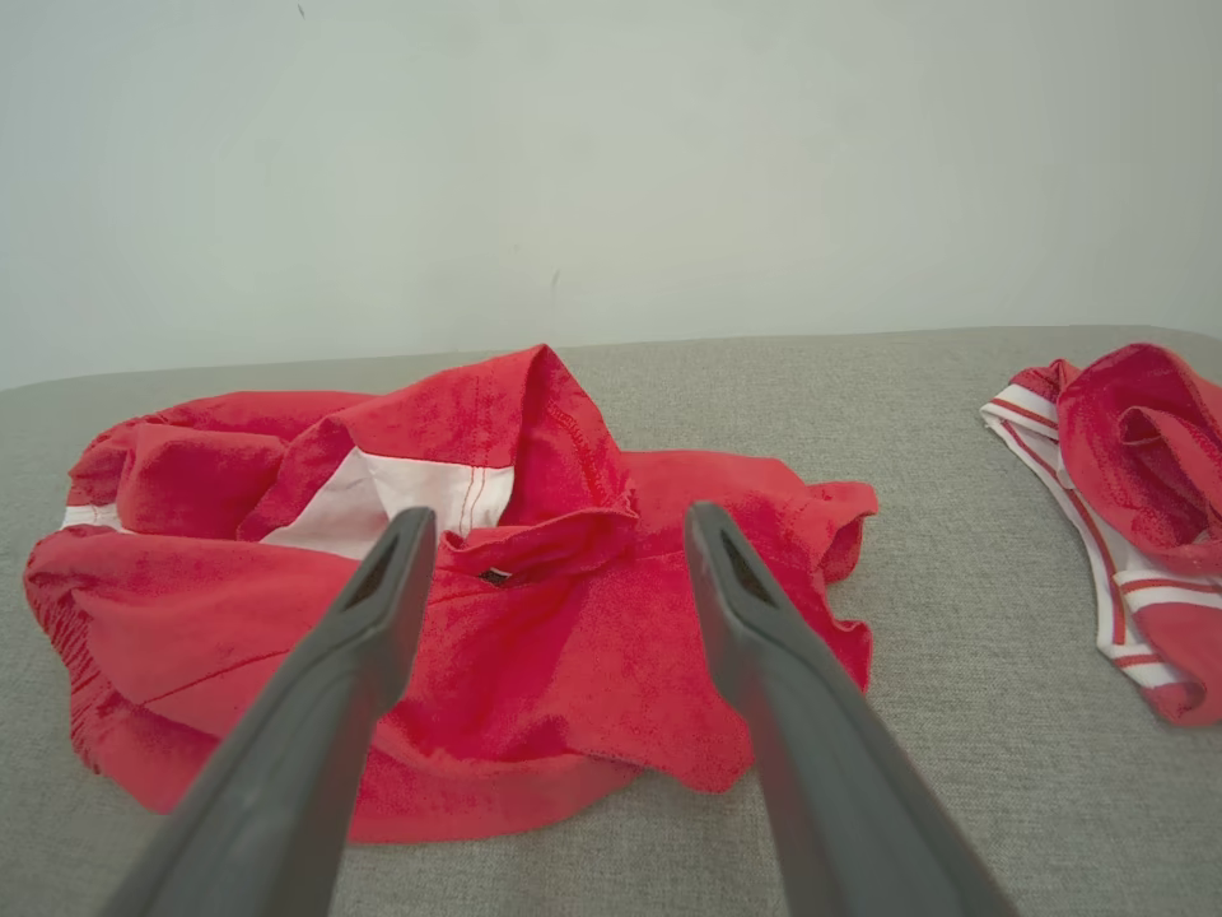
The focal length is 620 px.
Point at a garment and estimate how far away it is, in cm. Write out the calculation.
Position in the image: (479, 600)
Edge pixels: (425, 379), (496, 834)
Apparent size = √((496 − 425)² + (834 − 379)²) = 461 px
Actual size ≈ 15.3 cm
Distance from the camera = focal length × actual size / apparent size = 620 × 15.3 / 461 = 20.6 cm
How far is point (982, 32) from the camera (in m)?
0.457
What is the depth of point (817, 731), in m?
0.067
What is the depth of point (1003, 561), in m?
0.236
